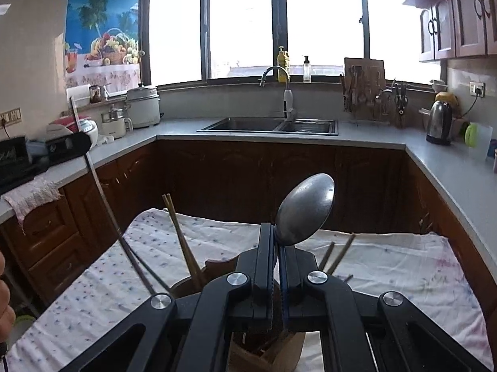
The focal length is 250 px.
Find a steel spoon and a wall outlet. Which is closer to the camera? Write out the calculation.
Steel spoon: pixel (307, 210), depth ≈ 10.0 cm
Wall outlet: pixel (477, 89), depth ≈ 106.6 cm
Depths: 10.0 < 106.6
Closer: steel spoon
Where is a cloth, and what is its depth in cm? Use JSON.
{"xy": [387, 276], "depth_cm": 40.9}
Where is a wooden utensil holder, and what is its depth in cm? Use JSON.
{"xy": [267, 359], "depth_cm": 18.2}
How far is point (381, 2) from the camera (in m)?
1.464
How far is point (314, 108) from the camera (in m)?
1.731
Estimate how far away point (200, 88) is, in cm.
192.3
